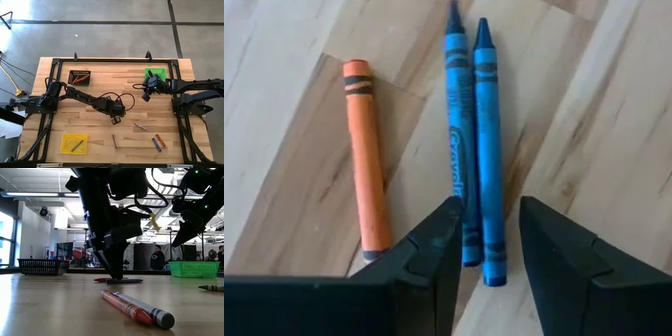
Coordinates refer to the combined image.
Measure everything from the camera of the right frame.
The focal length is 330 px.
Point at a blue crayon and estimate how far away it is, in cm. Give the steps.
Position in the image: (486, 164)
Edges: (483, 19), (494, 285)
Size in pixels = √((494 − 483)² + (285 − 19)²) = 266 px
Real size ≈ 9.3 cm
Depth = focal length × real size ÷ size in pixels = 330 × 9.3 ÷ 266 = 11.5 cm
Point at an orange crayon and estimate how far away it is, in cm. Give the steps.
Position in the image: (367, 154)
Edges: (352, 161), (382, 157)
Size in pixels = √((382 − 352)² + (161 − 157)²) = 30 px
Real size ≈ 1.0 cm
Depth = focal length × real size ÷ size in pixels = 330 × 1.0 ÷ 30 = 11.0 cm
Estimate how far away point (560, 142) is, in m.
0.117
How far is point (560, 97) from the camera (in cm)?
11.7
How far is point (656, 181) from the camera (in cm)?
11.5
